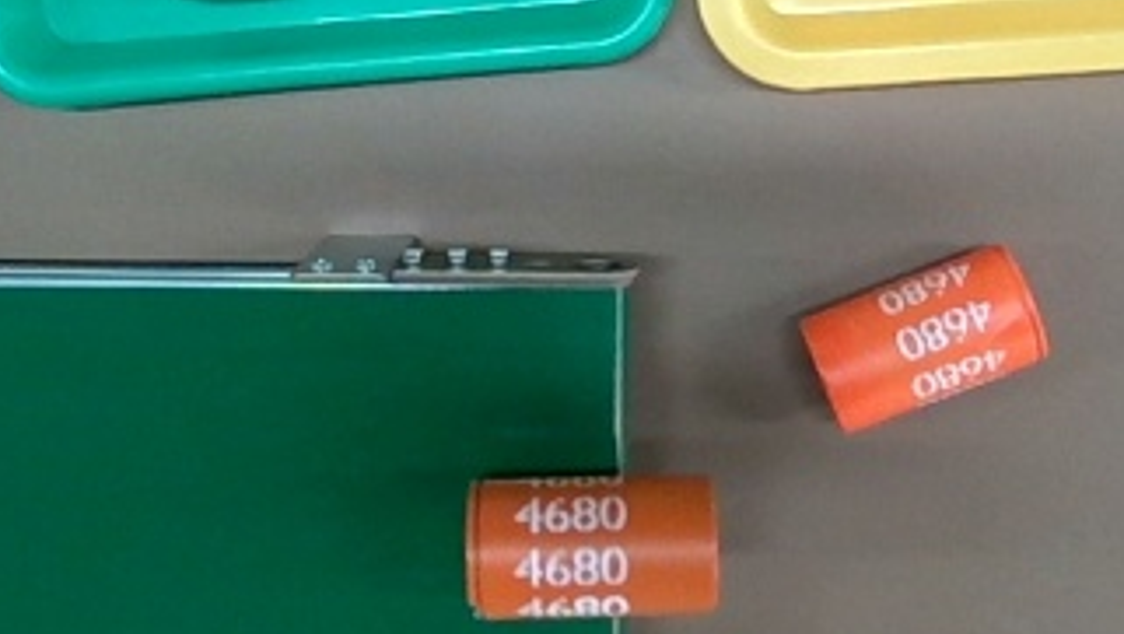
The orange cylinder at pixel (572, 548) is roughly 4.5 cm across.
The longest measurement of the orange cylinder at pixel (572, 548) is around 8.0 cm.
